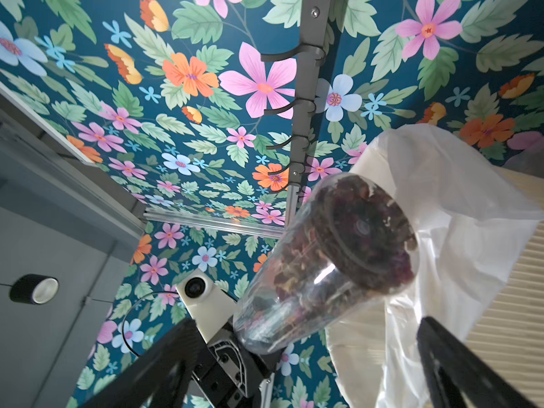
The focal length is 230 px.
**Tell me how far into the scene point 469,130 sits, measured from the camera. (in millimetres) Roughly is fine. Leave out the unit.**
348

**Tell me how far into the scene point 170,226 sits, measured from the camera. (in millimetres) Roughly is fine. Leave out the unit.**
995

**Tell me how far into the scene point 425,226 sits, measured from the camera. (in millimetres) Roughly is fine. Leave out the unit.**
136

